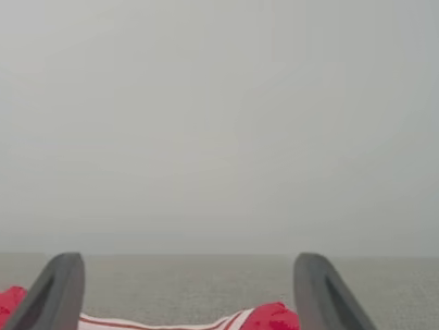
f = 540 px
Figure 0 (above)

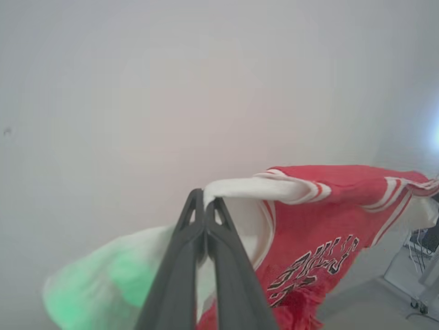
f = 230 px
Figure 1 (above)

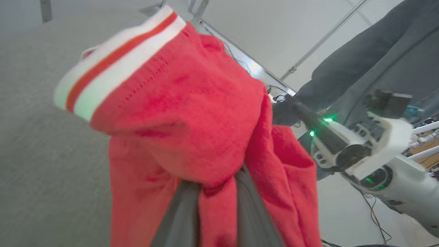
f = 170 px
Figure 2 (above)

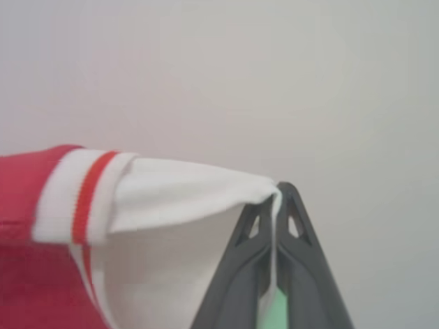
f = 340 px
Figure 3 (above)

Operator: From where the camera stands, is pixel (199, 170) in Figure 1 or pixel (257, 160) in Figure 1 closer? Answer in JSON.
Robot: {"value": "pixel (199, 170) in Figure 1"}
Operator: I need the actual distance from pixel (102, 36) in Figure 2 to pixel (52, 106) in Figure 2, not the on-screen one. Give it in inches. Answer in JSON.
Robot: {"value_in": 6.9}
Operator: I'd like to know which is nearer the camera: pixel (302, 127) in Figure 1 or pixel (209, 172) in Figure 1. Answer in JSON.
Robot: {"value": "pixel (209, 172) in Figure 1"}
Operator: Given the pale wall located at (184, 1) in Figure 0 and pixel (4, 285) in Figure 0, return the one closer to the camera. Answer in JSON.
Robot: {"value": "pixel (4, 285) in Figure 0"}
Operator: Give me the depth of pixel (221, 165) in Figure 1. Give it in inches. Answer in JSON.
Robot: {"value_in": 11.5}
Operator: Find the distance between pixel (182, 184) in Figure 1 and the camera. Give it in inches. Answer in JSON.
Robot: {"value_in": 10.7}
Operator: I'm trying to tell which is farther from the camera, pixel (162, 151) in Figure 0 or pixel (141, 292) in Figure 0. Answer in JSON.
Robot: {"value": "pixel (162, 151) in Figure 0"}
